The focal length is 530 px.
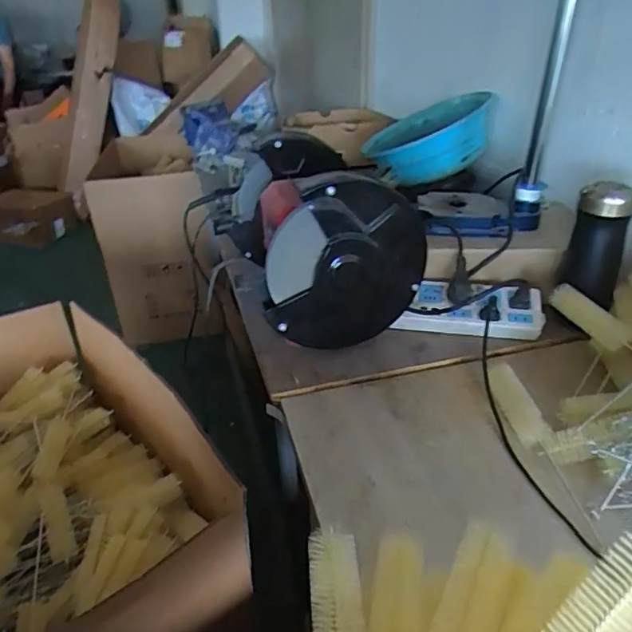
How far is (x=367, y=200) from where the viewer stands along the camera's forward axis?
635 millimetres

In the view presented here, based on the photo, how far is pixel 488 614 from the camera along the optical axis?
0.33 meters

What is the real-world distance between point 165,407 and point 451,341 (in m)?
0.42

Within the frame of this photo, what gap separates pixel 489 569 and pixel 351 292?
41.6cm

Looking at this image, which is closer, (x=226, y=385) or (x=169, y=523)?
(x=169, y=523)

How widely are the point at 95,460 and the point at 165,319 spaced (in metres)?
1.13

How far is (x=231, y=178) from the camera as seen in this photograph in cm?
145.7

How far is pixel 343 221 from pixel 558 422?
1.113 ft

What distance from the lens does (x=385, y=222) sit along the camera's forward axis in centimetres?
65.4

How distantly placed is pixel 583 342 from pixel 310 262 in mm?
397

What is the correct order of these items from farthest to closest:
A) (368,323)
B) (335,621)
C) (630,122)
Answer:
(630,122), (368,323), (335,621)

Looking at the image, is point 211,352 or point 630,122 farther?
point 211,352

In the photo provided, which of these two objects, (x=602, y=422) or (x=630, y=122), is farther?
(x=630, y=122)

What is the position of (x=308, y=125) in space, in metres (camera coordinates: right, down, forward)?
(-0.025, -0.628, 1.755)

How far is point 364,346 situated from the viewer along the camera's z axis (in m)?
0.74

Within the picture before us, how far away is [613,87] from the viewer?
824 mm

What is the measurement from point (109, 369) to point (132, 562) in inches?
15.01

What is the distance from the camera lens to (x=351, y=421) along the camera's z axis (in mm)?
640

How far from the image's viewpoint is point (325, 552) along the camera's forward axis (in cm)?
37.9

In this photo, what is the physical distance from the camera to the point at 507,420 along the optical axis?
599mm

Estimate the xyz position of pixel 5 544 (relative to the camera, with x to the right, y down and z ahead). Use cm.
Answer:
(-42.9, 31.6, 73.6)

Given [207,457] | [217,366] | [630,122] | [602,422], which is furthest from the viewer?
[217,366]

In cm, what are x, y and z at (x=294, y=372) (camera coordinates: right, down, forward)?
(-2.9, 7.5, 70.8)
